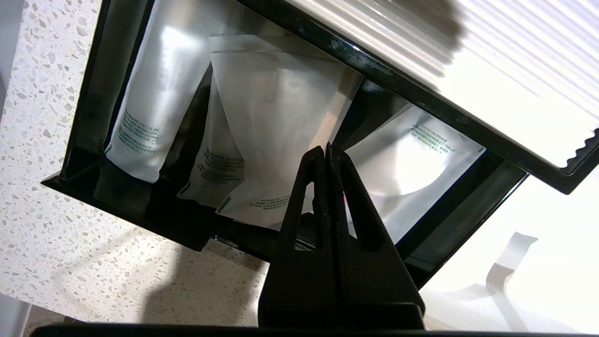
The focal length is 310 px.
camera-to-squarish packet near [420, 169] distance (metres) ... 0.171
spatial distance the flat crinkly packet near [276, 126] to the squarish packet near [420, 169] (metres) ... 0.084
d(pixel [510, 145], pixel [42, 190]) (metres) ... 0.278
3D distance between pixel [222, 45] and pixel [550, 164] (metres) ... 0.159
